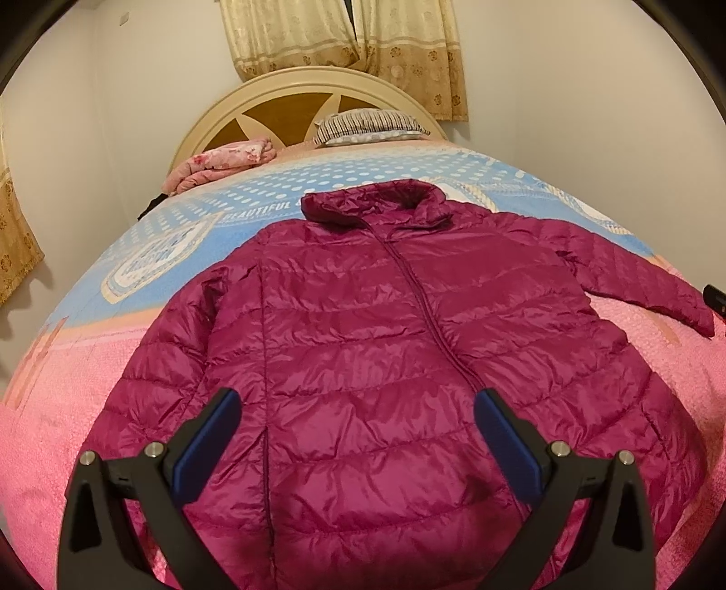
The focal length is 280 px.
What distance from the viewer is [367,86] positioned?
1.254 metres

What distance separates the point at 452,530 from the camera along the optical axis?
0.340 ft

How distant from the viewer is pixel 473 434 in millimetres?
142

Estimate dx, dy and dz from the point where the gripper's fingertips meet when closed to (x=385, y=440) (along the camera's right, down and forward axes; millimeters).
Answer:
(16, 44, 18)

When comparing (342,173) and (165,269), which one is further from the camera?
(342,173)

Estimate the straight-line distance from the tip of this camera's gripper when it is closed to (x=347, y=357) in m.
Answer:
0.066

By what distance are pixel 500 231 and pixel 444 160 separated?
0.584 meters

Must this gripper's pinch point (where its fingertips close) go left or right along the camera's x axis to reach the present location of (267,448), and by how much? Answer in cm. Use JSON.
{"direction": "left", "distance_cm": 5.6}

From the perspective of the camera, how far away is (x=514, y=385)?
0.163 m

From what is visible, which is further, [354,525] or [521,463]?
[354,525]

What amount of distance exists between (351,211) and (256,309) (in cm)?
23.8

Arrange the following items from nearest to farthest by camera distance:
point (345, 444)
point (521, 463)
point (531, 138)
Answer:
point (521, 463), point (345, 444), point (531, 138)

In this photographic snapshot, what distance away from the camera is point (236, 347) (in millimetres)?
209

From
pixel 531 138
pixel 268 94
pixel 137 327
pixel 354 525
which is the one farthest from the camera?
pixel 531 138

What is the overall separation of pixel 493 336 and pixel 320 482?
0.163m

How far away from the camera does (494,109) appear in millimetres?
1406

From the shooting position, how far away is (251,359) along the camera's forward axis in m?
0.200

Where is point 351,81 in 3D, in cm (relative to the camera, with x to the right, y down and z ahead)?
(-3.4, -131.0, 121.6)

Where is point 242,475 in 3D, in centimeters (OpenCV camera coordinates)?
(-7.1, 10.4, 13.7)

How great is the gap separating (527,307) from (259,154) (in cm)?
120.8

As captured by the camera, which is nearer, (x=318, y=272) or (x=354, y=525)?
(x=354, y=525)

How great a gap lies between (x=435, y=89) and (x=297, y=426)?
192.7 cm

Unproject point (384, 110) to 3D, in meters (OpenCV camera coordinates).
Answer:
(0.149, -1.083, 1.253)

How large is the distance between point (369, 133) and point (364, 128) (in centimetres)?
4.5

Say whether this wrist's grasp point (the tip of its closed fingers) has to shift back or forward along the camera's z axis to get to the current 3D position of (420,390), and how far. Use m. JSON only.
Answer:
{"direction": "forward", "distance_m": 0.039}

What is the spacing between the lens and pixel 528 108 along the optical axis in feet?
4.343

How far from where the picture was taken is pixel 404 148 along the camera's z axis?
100.7 centimetres
